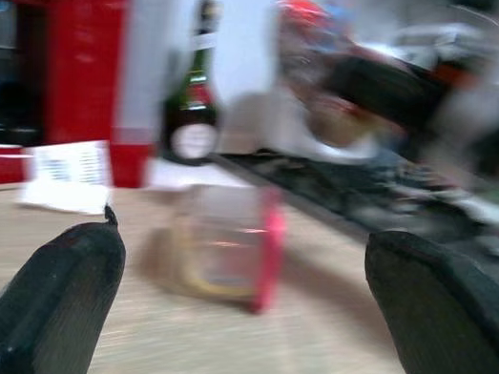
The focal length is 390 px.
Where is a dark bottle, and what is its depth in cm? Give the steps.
Pixel: (188, 140)
Opposite edges: (187, 164), (199, 1)
Size in pixels = sqrt((199 - 187)^2 + (164 - 1)^2) = 163 px
True size ≈ 23.9 cm
Distance from the camera = focal length * true size / size in pixels = 390 * 23.9 / 163 = 57.2 cm
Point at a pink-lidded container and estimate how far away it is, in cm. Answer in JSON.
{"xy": [205, 264], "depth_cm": 22.7}
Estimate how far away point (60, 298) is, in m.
0.063
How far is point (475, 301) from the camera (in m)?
0.063
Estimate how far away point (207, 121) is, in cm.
58.8
